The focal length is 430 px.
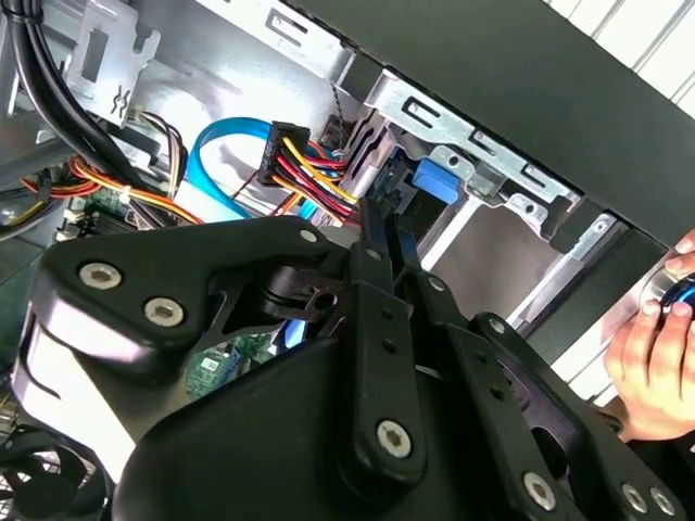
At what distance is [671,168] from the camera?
13.8 centimetres

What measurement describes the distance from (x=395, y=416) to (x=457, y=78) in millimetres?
99

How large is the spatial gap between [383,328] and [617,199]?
105 millimetres

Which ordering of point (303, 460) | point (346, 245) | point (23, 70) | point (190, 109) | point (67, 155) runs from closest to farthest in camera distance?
1. point (303, 460)
2. point (346, 245)
3. point (23, 70)
4. point (67, 155)
5. point (190, 109)

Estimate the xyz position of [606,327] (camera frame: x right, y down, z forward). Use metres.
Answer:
(0.236, 0.063, 0.387)

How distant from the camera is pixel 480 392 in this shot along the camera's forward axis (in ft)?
0.269

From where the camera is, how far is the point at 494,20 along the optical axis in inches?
4.63

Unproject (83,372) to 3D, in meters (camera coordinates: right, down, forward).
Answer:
(-0.041, 0.018, 0.066)

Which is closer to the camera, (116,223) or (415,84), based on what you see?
(415,84)

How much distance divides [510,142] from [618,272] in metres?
0.067

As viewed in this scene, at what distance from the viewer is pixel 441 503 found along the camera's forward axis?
0.066m

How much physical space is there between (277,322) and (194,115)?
0.759ft

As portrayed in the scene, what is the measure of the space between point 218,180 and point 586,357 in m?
0.366

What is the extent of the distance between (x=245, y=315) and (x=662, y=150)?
138 mm

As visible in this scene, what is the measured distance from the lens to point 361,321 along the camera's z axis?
0.283 feet

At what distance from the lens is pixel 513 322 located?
6.81 inches

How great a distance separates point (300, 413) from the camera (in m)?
0.070

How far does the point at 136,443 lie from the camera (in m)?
0.061

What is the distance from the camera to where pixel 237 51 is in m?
0.273

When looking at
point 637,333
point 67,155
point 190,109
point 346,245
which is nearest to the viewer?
point 346,245

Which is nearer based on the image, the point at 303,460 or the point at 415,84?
the point at 303,460

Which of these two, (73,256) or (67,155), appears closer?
(73,256)

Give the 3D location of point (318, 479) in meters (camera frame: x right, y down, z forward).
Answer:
(-0.004, 0.032, 0.061)
